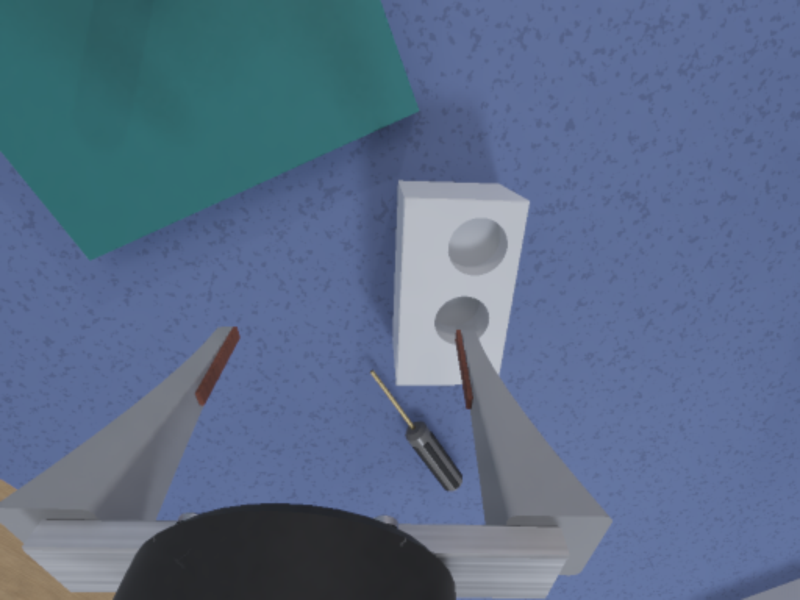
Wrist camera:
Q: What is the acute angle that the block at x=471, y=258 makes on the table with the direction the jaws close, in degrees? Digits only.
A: 88
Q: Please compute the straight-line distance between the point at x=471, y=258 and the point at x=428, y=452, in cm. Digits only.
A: 15.3
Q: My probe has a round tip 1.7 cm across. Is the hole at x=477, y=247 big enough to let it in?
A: yes
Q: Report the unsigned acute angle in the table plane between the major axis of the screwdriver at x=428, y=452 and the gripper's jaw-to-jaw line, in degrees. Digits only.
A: 60
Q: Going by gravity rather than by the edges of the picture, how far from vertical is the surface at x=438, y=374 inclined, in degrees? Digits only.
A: 90
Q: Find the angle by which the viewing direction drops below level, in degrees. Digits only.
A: 65
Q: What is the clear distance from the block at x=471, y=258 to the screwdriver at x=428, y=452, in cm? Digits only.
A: 2.2
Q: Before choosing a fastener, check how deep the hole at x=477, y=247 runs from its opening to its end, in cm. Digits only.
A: 1.3
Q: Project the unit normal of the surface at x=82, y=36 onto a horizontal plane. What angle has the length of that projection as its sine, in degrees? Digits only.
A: 0
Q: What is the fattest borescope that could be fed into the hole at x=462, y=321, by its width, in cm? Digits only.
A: 2.8
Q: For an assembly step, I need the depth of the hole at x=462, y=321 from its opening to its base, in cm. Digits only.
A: 2.1
